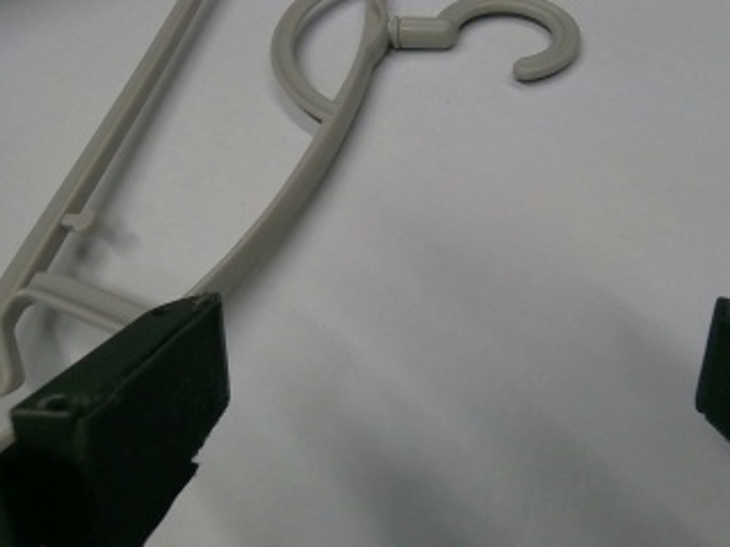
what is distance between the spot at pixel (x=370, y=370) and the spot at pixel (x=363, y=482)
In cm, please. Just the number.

2.9

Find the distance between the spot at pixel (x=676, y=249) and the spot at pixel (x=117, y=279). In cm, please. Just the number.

17.9

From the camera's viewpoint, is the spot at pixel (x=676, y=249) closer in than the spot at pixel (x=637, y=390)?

no

